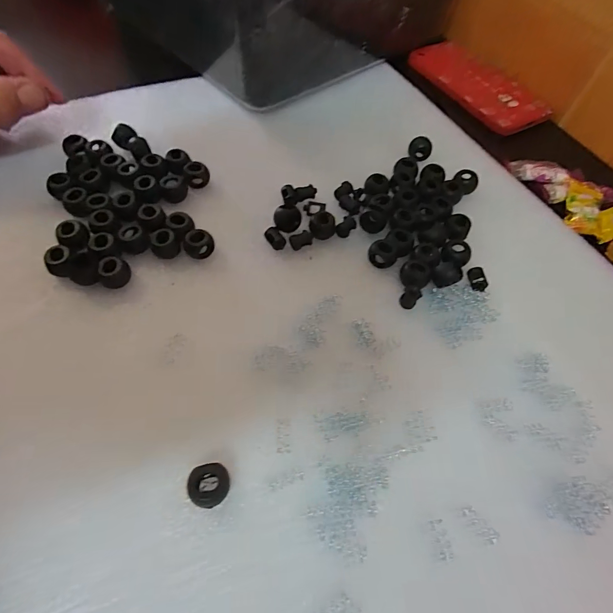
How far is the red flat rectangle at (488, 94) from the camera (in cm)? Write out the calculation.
Edge pixels: (425, 46), (530, 127)
Physical span: about 12.7 cm
Apparent span = sqrt((530 - 425)^2 + (127 - 46)^2) = 133 px
Focal length: about 380 px
Distance from the camera = focal length * physical span / apparent span = 380 * 12.7 / 133 = 36.3 cm
